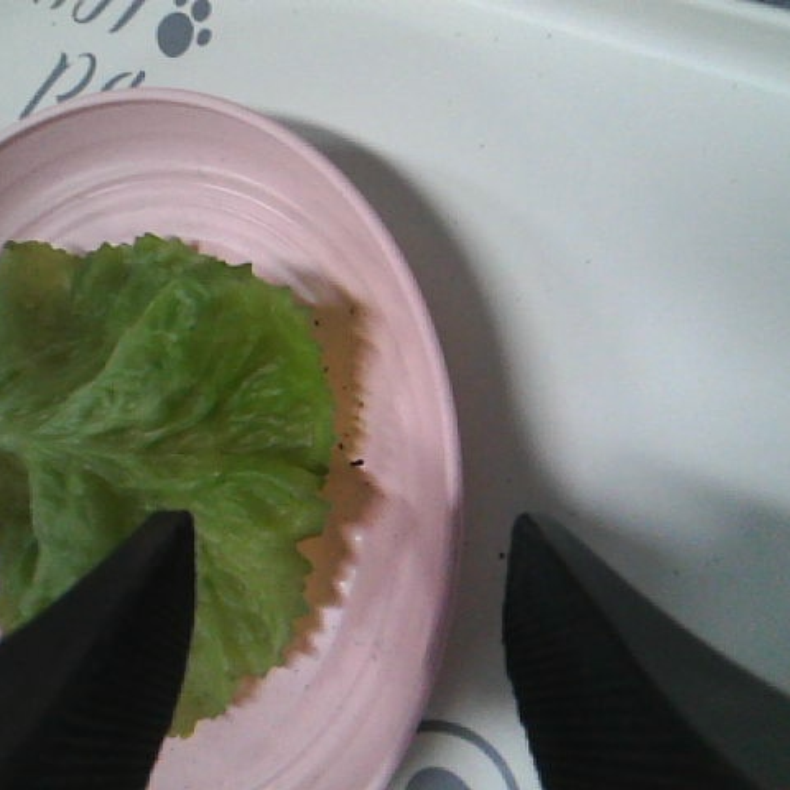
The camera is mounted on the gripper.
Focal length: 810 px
From the camera's view, does the lettuce leaf @ (142, 377) add to the count of things on the gripper's right side? Format: JSON
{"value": "no"}
If the plate @ (119, 165) were knocked straight sideways toward the farther of the photo's left and right edges, which edge would it head for, left or right? Format: JSON
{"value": "right"}
